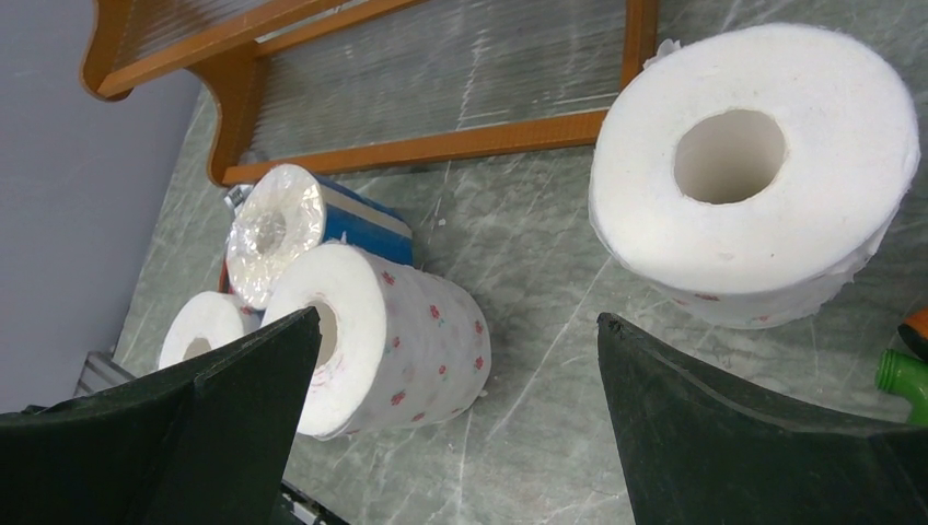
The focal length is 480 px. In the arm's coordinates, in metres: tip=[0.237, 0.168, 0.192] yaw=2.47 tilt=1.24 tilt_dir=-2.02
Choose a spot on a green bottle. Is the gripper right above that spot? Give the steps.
Green bottle: pixel (903, 372)
Going straight down, the gripper lands at: (623, 363)
Gap right in the picture ≈ 0.130 m
Gap up in the picture ≈ -0.013 m
Picture right, in the arm's axes = (cos(yaw), sin(yaw)) = (cos(2.47), sin(2.47)) = (-0.783, 0.622)
Picture up, in the arm's axes = (-sin(yaw), cos(yaw)) = (-0.622, -0.783)
Move = gap right · picture right + gap up · picture up = 0.130 · (-0.783, 0.622) + (-0.013) · (-0.622, -0.783) = (-0.094, 0.091) m
New position = tip + move = (0.237, 0.168) + (-0.094, 0.091) = (0.143, 0.259) m
Distance to move = √((-0.094)² + 0.091²) = 0.131 m
Lined up (within 0.02 m)? 0.131 ≥ 0.02, so no
